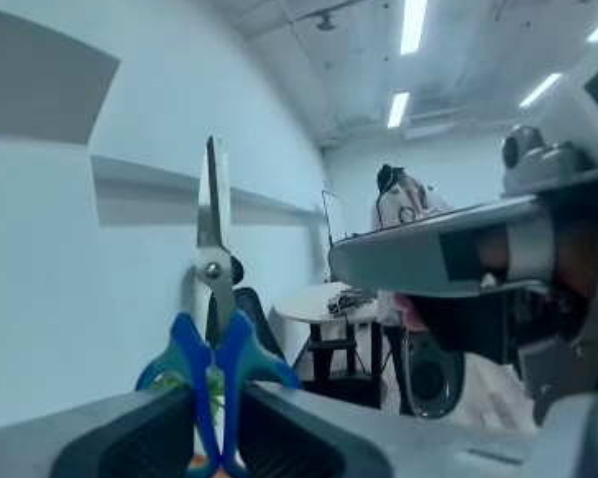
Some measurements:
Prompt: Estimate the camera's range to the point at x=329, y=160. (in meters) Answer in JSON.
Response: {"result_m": 4.974}

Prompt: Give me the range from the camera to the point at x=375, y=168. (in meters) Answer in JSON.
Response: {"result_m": 4.855}

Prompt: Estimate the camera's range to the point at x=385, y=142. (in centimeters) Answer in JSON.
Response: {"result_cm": 484.4}

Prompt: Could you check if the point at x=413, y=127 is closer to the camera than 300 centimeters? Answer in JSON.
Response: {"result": false}

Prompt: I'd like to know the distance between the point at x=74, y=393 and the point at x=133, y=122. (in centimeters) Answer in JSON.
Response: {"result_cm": 70.3}

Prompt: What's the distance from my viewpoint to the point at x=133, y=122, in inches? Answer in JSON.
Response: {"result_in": 22.4}

